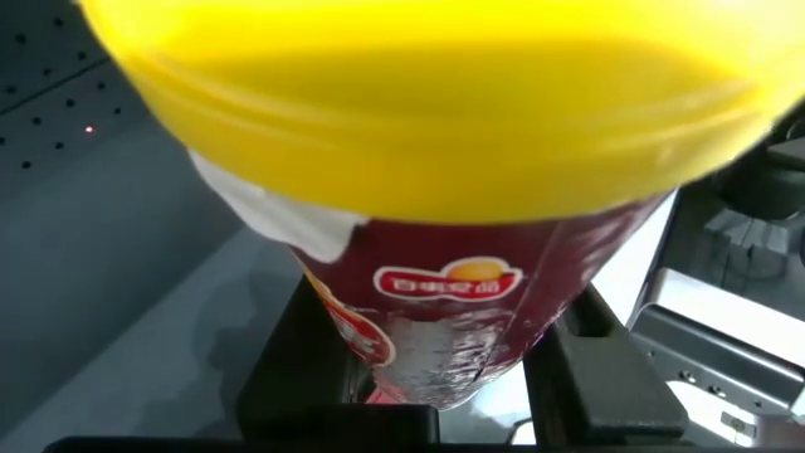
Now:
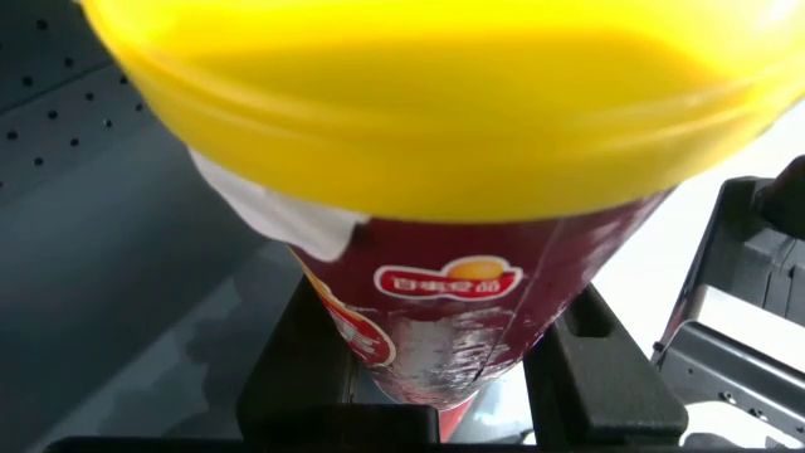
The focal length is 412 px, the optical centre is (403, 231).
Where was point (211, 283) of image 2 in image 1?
[160, 294]
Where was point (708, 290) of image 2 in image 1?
[668, 272]
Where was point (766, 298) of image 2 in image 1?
[724, 278]
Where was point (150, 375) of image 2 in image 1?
[98, 385]
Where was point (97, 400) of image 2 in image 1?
[45, 412]
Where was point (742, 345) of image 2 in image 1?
[702, 325]
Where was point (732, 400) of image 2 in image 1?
[692, 379]
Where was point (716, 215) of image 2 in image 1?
[678, 199]
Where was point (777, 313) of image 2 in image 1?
[735, 292]
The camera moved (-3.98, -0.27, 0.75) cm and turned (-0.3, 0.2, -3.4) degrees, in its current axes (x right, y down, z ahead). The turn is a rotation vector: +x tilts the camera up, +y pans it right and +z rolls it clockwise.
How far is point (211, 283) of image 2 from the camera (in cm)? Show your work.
Match in image 1: (160, 294)
Lens distortion: small
With the camera's turn undone = (160, 294) rotated by (0.3, -0.2, 3.4) degrees = (155, 277)
Disparity in x = 155 − 211 = -56 px
Pixels from centre = 155 − 403 = -248 px
Depth = (focal length × move right − pixels from centre × move ahead) / disparity = (412 × (-3.98) − (-248) × 0.75) / (-56) = (-1639.76 − (-186)) / (-56) = -1453.76 / (-56) = 26.0 cm
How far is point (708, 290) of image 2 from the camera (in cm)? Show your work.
Match in image 1: (668, 272)
Lens distortion: small
With the camera's turn undone = (668, 272) rotated by (0.3, -0.2, 3.4) degrees = (663, 285)
Disparity in x = 663 − 708 = -45 px
Pixels from centre = 663 − 403 = 260 px
Depth = (focal length × move right − pixels from centre × move ahead) / disparity = (412 × (-3.98) − 260 × 0.75) / (-45) = (-1639.76 − 195) / (-45) = -1834.76 / (-45) = 40.8 cm
